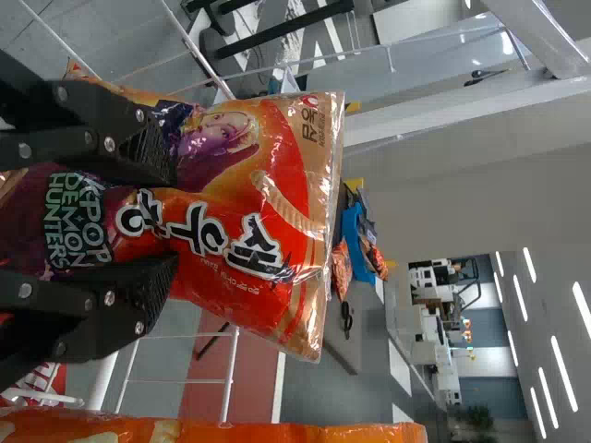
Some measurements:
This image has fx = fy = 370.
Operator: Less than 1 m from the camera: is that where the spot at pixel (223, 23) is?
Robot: No.
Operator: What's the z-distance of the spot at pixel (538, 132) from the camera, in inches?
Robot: Approximately 60.6 in.
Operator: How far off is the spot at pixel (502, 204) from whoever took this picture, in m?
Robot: Approximately 1.767 m.
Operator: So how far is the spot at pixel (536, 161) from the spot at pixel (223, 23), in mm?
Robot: Approximately 1992 mm.
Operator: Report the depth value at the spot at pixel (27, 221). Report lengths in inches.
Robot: Approximately 5.8 in.
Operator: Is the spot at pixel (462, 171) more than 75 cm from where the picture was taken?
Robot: Yes.
